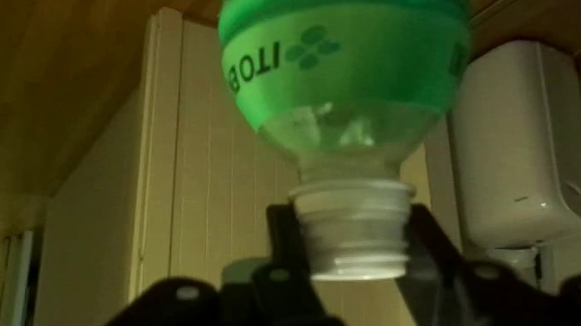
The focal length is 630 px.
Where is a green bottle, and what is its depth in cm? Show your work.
Position in the image: (344, 24)
Edge pixels: (222, 66), (464, 66)
Apparent span = 464 - 222 = 242 px
Physical span: about 5.9 cm
Distance = focal length * physical span / apparent span = 630 * 5.9 / 242 = 15.4 cm
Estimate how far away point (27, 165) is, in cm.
297.6
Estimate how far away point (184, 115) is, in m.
1.74
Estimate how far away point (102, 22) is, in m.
1.97
